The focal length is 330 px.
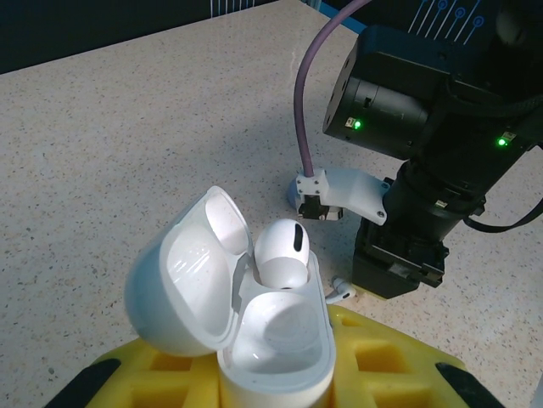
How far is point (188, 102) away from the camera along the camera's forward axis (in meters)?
0.47

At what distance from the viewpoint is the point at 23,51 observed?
1.506 ft

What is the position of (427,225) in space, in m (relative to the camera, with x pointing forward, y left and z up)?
(0.243, -0.115, -0.016)

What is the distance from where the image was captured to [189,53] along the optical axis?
0.55m

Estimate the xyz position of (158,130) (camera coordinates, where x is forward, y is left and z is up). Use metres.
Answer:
(0.431, 0.148, 0.095)

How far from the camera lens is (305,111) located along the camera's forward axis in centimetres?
50.1

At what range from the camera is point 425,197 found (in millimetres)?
233

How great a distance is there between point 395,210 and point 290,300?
0.668 ft

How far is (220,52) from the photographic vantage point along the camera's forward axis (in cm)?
56.6

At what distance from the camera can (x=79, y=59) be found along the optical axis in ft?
1.63

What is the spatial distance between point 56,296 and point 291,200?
248mm

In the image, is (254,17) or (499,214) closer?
(499,214)

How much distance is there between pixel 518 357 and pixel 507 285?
0.08 meters

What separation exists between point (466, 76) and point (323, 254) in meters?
0.22

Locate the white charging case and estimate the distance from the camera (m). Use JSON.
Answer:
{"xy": [284, 344], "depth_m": 0.063}

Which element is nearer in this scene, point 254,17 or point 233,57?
point 233,57

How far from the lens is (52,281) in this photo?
0.30 metres

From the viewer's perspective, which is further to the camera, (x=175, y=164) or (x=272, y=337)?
(x=175, y=164)
